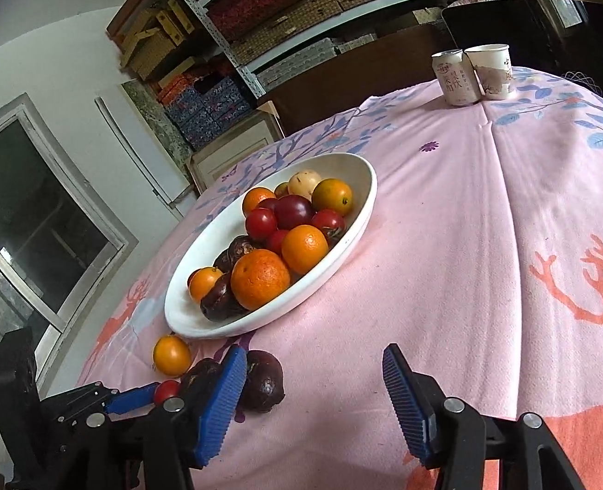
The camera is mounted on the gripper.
dist the spot at column 330, row 93 to the drink can at column 454, row 78 (centimetres): 91.0
point-to-point distance the white oval plate at column 362, row 221–the paper cup at column 493, row 70 (centimetres): 35.0
viewer distance to the spot at column 139, row 215 (centimetres): 134.7
distance from camera to the paper cup at column 493, row 70 (centimetres): 28.4
additional distance the drink can at column 454, row 78 beyond the red tomato at column 167, row 390 (centimetres): 14.1
the red tomato at column 167, row 390 / the yellow-orange fruit at column 170, row 355 distance (centimetres): 3.5
greater camera distance (the white oval plate at column 362, row 221, the spot at column 413, row 355): white oval plate at column 362, row 221
deeper object, the yellow-orange fruit at column 170, row 355 vs the spot at column 198, row 382: yellow-orange fruit at column 170, row 355
